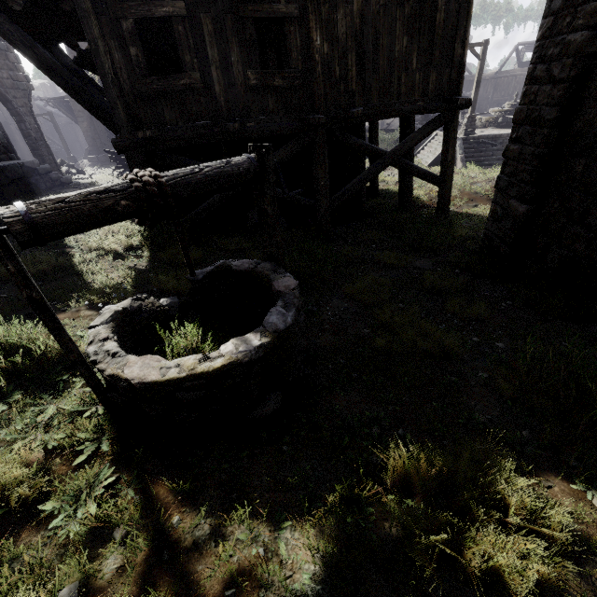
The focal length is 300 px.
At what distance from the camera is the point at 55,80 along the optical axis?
7.41 meters

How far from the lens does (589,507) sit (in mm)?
2053

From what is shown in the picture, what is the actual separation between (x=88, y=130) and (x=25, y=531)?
37284 millimetres

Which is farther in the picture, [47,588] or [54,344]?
[54,344]

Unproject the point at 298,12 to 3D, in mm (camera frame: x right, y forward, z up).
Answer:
(10, 6621, 6342)

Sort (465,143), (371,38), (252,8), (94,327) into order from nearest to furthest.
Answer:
(94,327) < (252,8) < (371,38) < (465,143)

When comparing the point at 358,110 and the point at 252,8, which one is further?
the point at 358,110

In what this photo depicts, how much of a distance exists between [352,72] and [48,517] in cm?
952

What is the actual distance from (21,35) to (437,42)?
10.2 m

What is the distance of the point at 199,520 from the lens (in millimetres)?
1867

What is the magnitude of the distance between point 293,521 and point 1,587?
4.78 ft

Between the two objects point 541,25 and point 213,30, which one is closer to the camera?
point 541,25

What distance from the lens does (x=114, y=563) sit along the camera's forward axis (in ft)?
5.41

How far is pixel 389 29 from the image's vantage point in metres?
7.46

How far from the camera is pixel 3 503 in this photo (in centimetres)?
188

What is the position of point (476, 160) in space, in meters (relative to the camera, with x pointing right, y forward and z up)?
(10.92, 18.34, 8.46)

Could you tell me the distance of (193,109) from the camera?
679 centimetres

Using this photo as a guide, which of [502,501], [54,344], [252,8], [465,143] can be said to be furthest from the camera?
[465,143]

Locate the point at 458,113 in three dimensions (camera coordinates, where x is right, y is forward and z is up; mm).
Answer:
(4941, 9219, 5719)

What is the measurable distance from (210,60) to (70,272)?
5.34 meters

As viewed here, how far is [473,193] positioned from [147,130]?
14.1 meters

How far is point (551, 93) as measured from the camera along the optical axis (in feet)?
17.3

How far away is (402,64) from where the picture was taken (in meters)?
7.98
